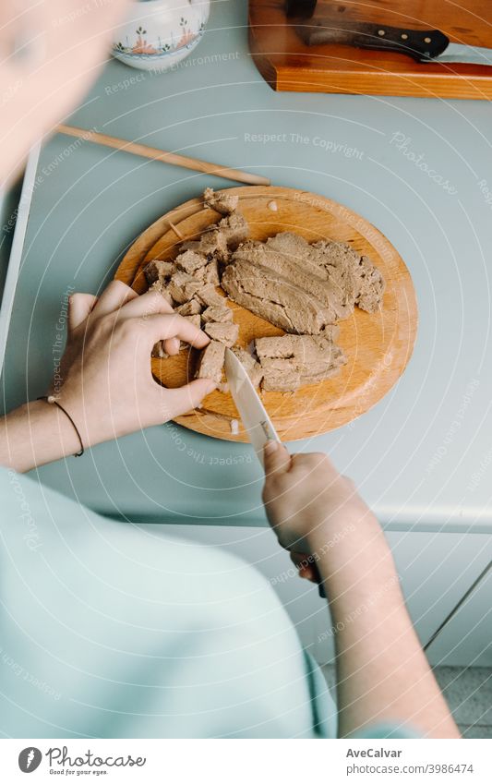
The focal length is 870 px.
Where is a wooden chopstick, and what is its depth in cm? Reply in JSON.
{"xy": [163, 156], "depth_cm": 83.2}
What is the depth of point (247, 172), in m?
0.84
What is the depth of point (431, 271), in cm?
80.3
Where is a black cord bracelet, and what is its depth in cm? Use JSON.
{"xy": [76, 428], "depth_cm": 73.2}
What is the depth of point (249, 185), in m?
0.83
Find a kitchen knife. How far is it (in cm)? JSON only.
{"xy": [251, 411], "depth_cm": 71.0}
